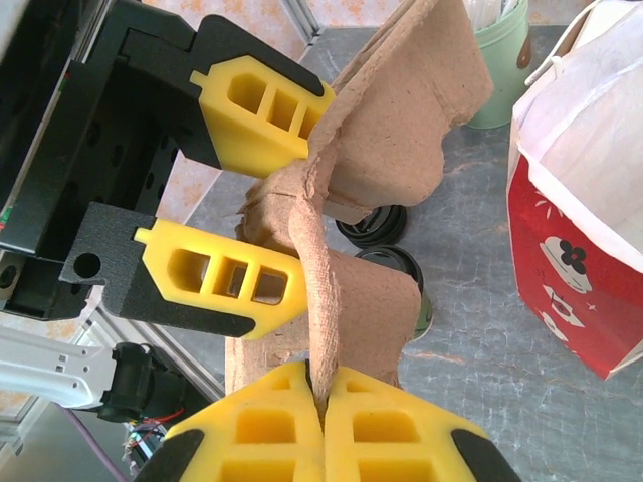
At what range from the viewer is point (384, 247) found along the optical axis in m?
0.405

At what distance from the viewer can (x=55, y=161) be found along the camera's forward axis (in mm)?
93

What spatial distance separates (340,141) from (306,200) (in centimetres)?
2.1

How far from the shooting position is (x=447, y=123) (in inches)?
5.60

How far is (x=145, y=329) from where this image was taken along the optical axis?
0.680 metres

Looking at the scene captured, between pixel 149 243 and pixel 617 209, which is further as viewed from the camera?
pixel 617 209

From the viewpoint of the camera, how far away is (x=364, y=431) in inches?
2.80

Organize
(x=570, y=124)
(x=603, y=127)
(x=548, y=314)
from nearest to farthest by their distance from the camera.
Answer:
(x=570, y=124), (x=603, y=127), (x=548, y=314)

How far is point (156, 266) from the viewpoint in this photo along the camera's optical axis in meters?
0.098

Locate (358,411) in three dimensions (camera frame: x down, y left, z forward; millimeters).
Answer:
(31, -6, 69)

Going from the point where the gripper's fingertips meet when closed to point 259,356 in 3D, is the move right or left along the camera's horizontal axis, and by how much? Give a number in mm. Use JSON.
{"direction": "left", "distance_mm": 22}

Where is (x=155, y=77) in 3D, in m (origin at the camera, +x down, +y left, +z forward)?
(-0.042, 0.045, 0.103)

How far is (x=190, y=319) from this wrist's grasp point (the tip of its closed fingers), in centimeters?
3.9

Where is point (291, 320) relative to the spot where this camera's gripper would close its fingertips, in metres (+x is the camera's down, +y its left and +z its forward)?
(-0.009, 0.011, 0.032)

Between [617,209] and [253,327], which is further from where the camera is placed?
[617,209]

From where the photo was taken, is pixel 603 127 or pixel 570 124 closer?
pixel 570 124

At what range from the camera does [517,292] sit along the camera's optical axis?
43.4 centimetres

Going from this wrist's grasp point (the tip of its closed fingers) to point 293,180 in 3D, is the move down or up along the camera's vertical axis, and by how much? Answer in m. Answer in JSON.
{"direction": "up", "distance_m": 0.052}

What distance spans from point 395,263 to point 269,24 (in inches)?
28.13

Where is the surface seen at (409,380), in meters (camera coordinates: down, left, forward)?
(0.162, -0.095, 0.444)

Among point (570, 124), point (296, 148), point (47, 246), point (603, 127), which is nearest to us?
point (47, 246)

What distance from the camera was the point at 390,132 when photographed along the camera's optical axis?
118 millimetres

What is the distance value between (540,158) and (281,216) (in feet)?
0.734

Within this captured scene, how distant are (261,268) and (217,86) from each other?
0.172 feet

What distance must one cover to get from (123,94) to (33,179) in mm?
33

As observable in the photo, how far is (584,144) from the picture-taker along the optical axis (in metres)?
0.295

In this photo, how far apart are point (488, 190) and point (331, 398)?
49.1cm
